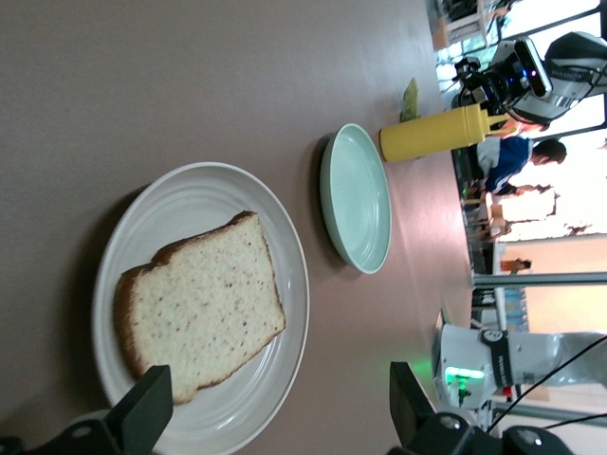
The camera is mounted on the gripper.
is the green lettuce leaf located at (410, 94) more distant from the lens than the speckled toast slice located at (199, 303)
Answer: Yes
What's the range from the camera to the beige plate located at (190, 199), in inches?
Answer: Around 10.3 in.
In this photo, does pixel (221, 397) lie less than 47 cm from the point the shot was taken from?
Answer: Yes
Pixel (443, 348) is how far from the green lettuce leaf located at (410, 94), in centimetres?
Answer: It comes to 58.6 cm.
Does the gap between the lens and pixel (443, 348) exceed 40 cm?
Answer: Yes
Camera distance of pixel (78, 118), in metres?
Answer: It's about 0.207 m away.
